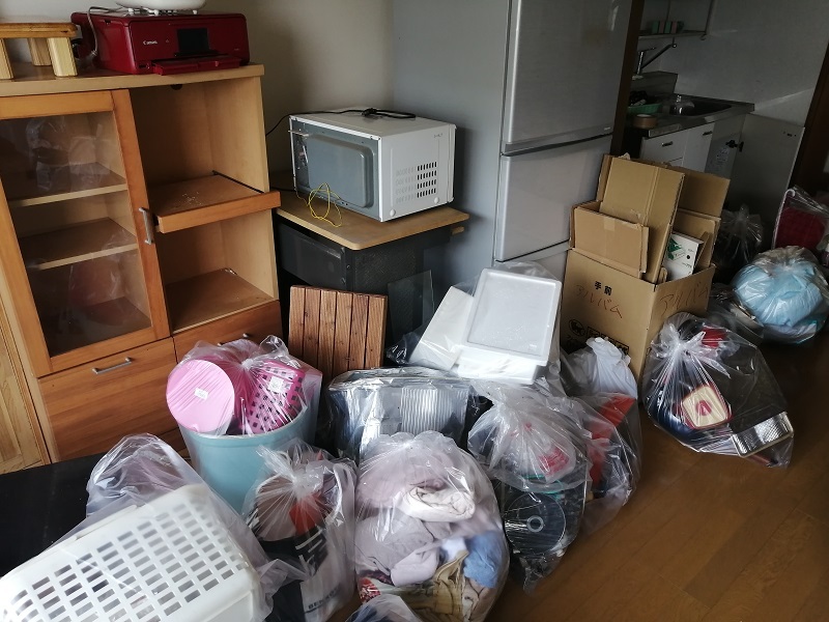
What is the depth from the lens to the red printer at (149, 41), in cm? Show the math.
Edge pixels: (80, 40), (248, 40)
Physical size across the view ≈ 51.8 cm
Apparent size = 248 - 80 = 168 px
Focal length ≈ 650 px
Distance from the camera = focal length × physical size / apparent size = 650 × 51.8 / 168 = 200.4 cm
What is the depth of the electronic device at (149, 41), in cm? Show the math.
Edge pixels: (80, 40), (248, 40)
Physical size across the view ≈ 51.8 cm
Apparent size = 248 - 80 = 168 px
Distance from the camera = focal length × physical size / apparent size = 650 × 51.8 / 168 = 200.4 cm
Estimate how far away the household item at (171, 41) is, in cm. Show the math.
Edge pixels: (80, 40), (248, 40)
Physical size across the view ≈ 51.8 cm
Apparent size = 248 - 80 = 168 px
Distance from the camera = focal length × physical size / apparent size = 650 × 51.8 / 168 = 200.4 cm
